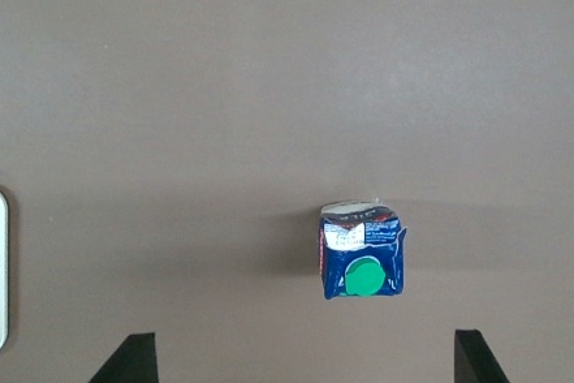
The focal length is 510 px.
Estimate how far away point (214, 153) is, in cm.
61.7
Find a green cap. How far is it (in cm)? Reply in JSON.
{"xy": [366, 274], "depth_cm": 41.9}
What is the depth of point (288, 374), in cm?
63.3
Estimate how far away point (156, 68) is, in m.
0.61
